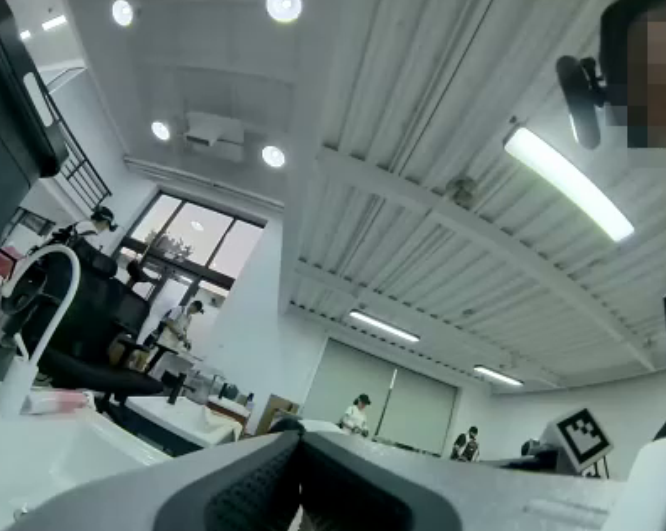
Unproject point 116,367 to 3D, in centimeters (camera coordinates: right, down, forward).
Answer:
(-120.4, 54.0, 103.8)

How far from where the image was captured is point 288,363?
474.8 centimetres

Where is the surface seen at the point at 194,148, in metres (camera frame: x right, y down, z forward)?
(-3.320, -3.018, 5.578)

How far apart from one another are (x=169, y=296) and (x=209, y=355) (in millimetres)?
1777

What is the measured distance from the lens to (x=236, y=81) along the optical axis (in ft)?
14.248

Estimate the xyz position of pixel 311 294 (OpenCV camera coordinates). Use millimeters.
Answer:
(-382, 535, 4619)

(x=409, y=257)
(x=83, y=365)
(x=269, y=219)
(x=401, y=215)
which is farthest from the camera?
(x=269, y=219)

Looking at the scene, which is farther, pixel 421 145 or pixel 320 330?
pixel 320 330

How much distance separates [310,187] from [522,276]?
243.9 cm

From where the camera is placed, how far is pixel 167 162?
18.616ft

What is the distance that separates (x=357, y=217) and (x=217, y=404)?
2.294 meters

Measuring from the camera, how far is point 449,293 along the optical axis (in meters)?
3.249

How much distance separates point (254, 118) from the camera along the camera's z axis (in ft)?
16.333

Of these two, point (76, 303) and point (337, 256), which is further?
point (337, 256)

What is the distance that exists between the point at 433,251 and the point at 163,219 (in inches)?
246.14

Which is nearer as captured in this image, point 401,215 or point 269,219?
point 401,215

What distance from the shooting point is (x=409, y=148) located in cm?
190.7

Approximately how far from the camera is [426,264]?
2.954 metres

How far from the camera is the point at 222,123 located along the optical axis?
4929 millimetres

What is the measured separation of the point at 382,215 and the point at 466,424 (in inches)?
212.80

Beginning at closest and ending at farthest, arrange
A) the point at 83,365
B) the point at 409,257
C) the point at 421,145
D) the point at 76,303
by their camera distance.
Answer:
the point at 83,365 < the point at 76,303 < the point at 421,145 < the point at 409,257

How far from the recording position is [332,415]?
4524 millimetres

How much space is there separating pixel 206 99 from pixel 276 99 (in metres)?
1.636
